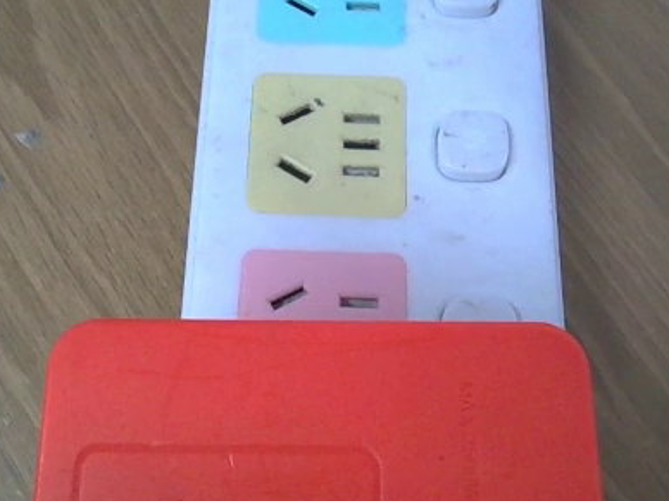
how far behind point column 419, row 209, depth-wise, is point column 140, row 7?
5.4 cm
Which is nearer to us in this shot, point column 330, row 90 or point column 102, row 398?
Point column 102, row 398
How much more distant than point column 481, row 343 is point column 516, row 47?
8.3 cm
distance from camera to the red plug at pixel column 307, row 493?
6.7 cm
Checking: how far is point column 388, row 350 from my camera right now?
7.2 cm
